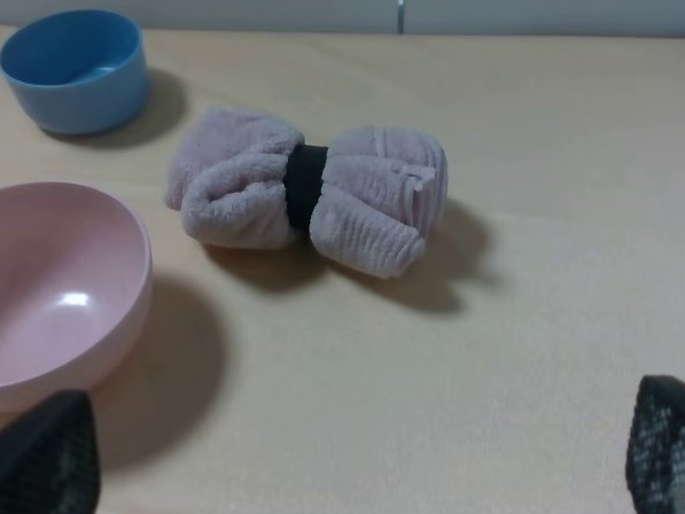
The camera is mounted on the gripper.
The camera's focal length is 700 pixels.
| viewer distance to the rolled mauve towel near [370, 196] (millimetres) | 420 |
